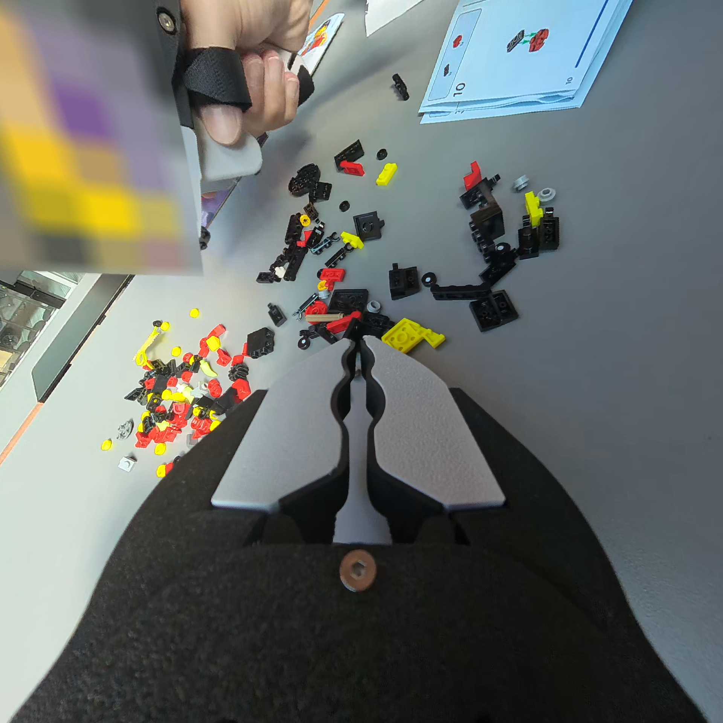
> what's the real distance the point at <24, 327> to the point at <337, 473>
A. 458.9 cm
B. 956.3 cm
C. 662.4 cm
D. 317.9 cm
A. 458.9 cm
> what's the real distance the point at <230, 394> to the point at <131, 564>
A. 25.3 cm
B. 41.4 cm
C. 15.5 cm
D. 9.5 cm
C. 15.5 cm
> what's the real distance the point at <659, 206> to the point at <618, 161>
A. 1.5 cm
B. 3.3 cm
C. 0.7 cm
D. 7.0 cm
B. 3.3 cm
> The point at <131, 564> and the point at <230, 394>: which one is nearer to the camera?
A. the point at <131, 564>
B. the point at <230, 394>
A. the point at <131, 564>
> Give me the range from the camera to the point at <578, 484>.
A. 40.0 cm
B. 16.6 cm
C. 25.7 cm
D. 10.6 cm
D. 10.6 cm
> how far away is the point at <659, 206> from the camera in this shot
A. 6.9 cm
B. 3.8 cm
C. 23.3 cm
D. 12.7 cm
D. 12.7 cm
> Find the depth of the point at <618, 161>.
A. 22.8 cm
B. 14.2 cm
B. 14.2 cm
